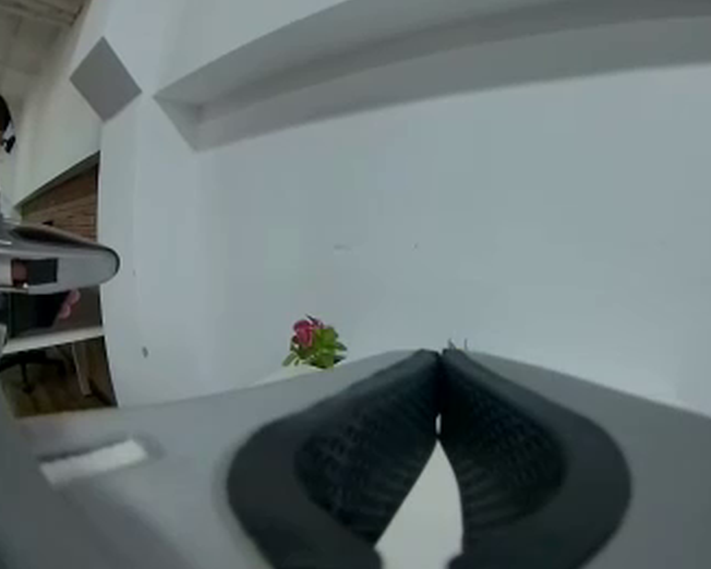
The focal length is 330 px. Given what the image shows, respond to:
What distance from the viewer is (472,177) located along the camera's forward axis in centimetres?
53.8

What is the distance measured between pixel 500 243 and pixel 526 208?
0.08 meters

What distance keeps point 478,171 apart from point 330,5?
416 mm

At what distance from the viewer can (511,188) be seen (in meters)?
0.50

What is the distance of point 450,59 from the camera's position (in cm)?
51.2

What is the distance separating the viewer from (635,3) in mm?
294

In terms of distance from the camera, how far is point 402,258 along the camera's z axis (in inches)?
25.46

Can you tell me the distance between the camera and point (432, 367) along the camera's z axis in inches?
4.47

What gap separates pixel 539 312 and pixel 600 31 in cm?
52.5

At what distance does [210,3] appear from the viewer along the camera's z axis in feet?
2.18

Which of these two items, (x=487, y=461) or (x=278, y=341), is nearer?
(x=487, y=461)

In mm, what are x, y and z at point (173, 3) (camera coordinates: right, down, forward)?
(-647, -816, 781)

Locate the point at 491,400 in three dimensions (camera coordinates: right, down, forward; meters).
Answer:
(0.035, 0.033, 0.086)

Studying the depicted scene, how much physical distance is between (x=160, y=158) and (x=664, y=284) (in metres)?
1.27

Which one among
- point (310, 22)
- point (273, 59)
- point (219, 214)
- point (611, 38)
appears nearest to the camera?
point (611, 38)

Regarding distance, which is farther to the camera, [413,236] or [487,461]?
[413,236]

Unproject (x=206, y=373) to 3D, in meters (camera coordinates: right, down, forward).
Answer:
(-0.481, 0.298, 1.102)

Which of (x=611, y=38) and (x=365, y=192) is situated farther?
(x=365, y=192)

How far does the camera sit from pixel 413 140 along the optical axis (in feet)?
1.93

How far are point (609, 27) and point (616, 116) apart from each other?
176mm

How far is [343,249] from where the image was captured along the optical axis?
0.72 m

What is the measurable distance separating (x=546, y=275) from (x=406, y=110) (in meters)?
0.42

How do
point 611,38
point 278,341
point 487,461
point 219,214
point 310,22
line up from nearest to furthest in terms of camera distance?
point 487,461, point 611,38, point 310,22, point 278,341, point 219,214
